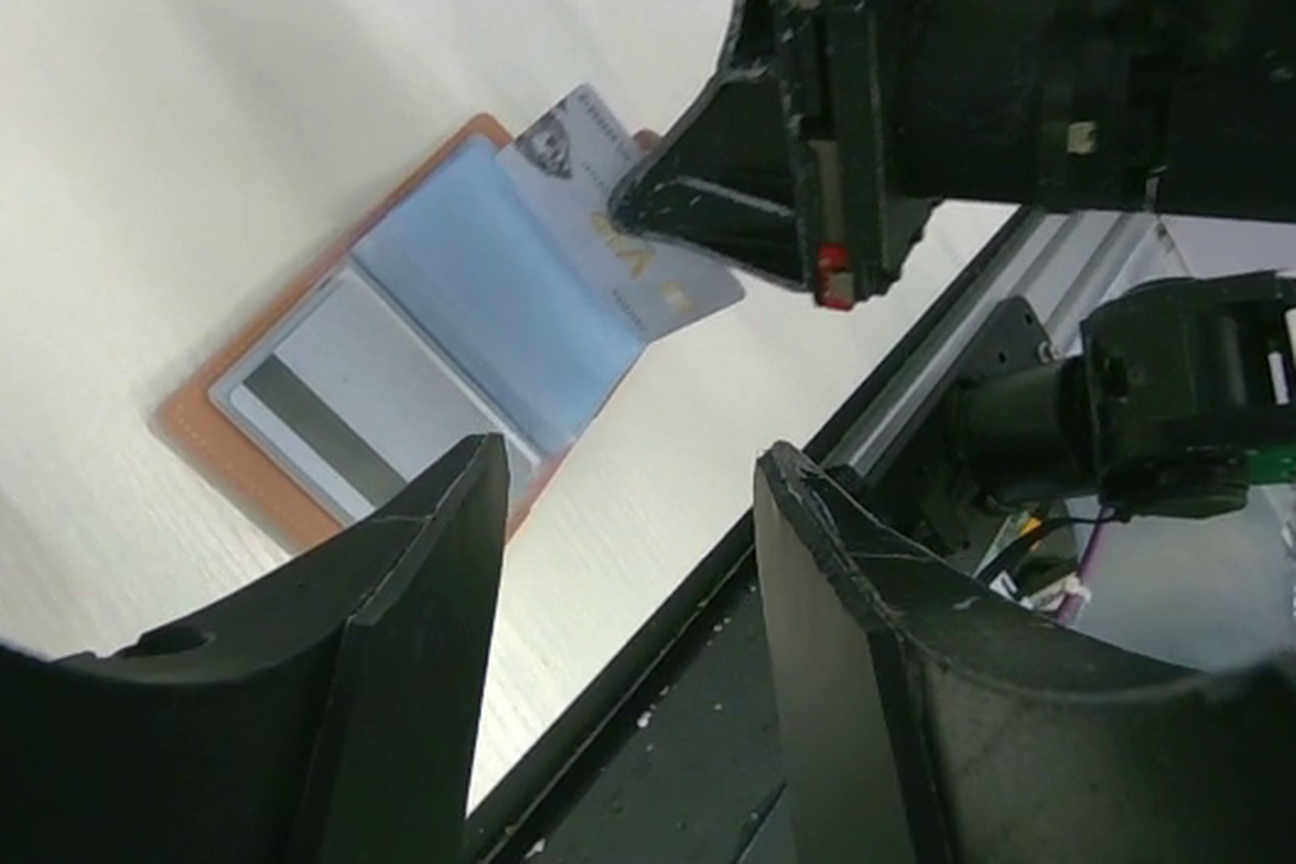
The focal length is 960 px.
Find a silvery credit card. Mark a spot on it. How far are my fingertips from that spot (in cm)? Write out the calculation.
Where the fingertips would meet: pixel (624, 466), depth ≈ 14.9 cm
Silvery credit card: pixel (565, 163), depth ≈ 31.6 cm
Ahead = object depth - fingertip depth = 31.6 - 14.9 = 16.7 cm
Right of the fingertips ≈ -1.8 cm
Down from the fingertips ≈ -7.8 cm
Distance = sqrt(ahead^2 + right^2 + down^2) = sqrt(16.7^2 + (-1.8)^2 + (-7.8)^2) = 18.5 cm
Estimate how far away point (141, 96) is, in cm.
27.6
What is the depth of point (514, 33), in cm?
36.5
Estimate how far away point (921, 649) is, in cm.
7.3
